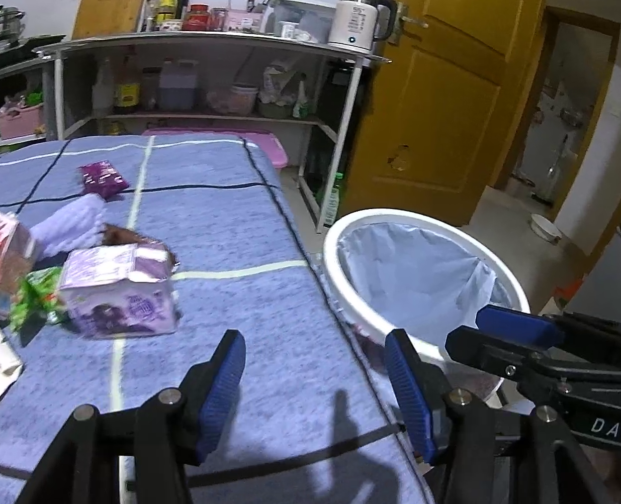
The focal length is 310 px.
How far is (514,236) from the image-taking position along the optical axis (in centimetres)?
172.7

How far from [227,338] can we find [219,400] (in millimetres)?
29

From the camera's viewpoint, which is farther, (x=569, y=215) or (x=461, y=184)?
(x=569, y=215)

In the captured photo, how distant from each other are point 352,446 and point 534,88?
2975mm

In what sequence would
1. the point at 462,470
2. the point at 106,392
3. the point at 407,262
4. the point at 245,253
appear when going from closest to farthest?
the point at 462,470 → the point at 106,392 → the point at 245,253 → the point at 407,262

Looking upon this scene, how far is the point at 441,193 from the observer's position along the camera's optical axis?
1.438 meters

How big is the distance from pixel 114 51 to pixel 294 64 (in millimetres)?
728

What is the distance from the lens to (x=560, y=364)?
0.290ft

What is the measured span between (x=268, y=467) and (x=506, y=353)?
0.426 feet

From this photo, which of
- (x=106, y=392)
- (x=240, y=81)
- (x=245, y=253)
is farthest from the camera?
(x=240, y=81)

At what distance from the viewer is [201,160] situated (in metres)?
0.408

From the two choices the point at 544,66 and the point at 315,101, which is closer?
the point at 315,101

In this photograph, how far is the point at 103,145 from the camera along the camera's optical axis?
0.406m

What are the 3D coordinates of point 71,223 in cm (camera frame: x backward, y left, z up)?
(-18.5, 18.3, 2.2)

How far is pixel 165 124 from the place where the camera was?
110.1cm

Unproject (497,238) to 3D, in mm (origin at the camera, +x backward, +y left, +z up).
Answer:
(-1612, -1118, 81)

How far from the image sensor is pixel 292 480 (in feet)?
0.420

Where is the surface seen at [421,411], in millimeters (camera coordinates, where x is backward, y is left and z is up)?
(-71, -30, -43)

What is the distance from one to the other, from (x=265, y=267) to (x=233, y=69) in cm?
124.0

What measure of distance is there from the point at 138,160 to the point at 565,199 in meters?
2.702

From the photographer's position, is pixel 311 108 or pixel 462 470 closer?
pixel 462 470

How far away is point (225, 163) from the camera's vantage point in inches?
16.27

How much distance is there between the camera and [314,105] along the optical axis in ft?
4.151
